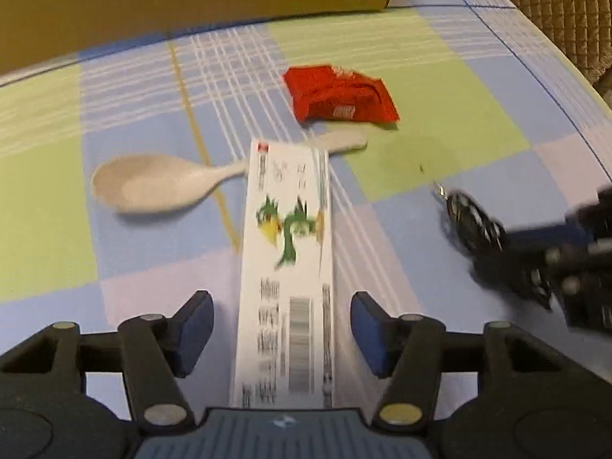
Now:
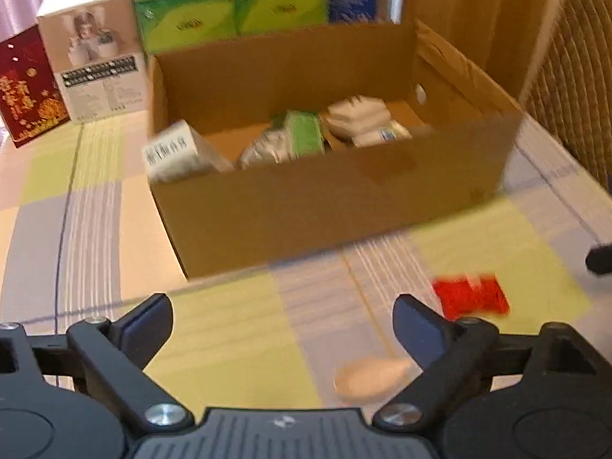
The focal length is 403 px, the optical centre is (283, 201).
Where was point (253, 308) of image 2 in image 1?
[45, 102]
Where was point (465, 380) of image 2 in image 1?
on the gripper
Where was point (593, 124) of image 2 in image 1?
[542, 6]
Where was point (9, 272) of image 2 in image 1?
out of view
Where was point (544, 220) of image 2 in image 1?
[462, 40]
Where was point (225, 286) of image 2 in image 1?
[25, 81]
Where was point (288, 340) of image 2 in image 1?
[73, 136]
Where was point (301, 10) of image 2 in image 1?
out of view
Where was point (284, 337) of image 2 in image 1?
[69, 132]
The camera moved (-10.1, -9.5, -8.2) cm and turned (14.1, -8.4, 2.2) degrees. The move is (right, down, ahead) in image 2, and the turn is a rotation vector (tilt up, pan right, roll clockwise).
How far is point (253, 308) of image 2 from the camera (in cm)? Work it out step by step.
Match in image 1: (45, 102)
Lens distortion: too large to triangulate
Estimated depth ~ 34.7 cm
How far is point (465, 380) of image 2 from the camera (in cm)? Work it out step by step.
Match in image 1: it moves with the camera, so can't triangulate
Estimated depth ~ 7.0 cm
